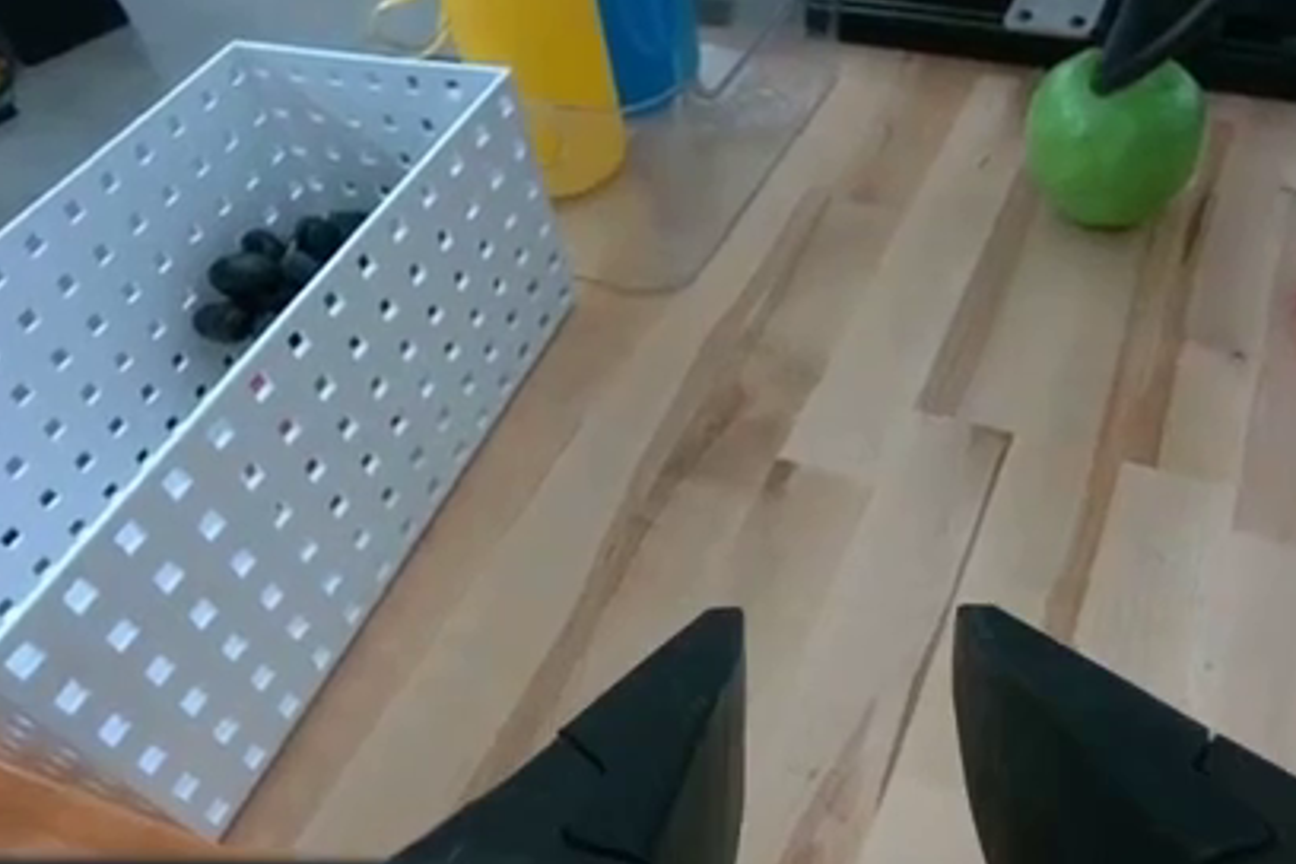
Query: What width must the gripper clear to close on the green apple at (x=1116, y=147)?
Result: Just about 7.8 centimeters.
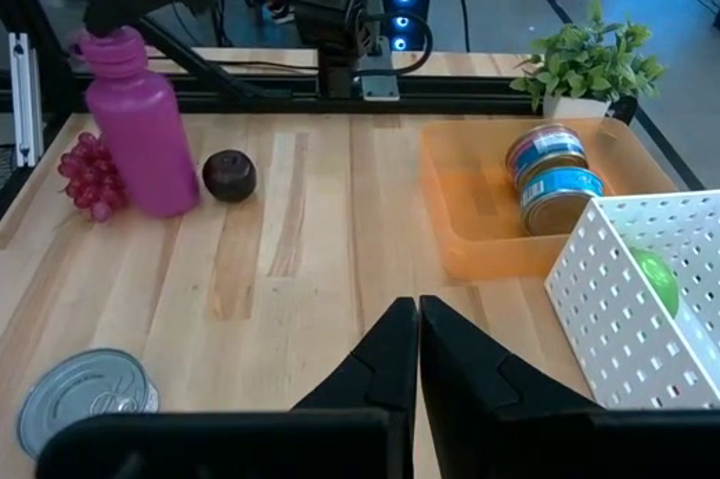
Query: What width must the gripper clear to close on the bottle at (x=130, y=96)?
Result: Just about 7.5 centimeters.
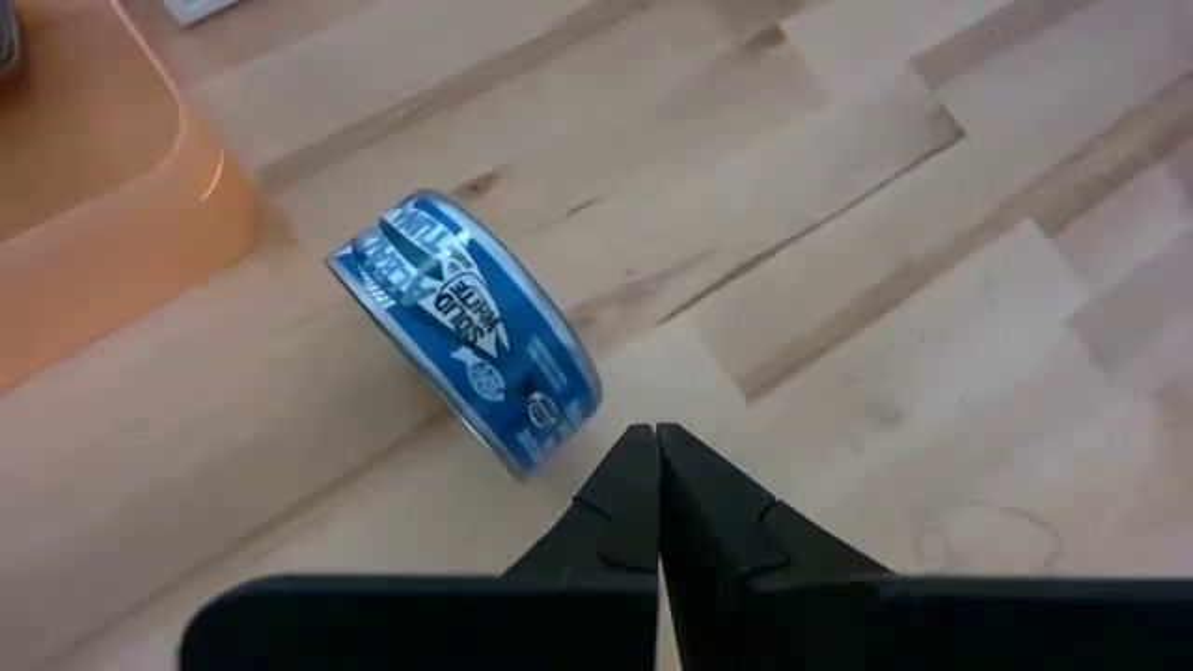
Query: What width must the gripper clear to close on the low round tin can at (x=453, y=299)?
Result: Just about 3.3 centimeters.
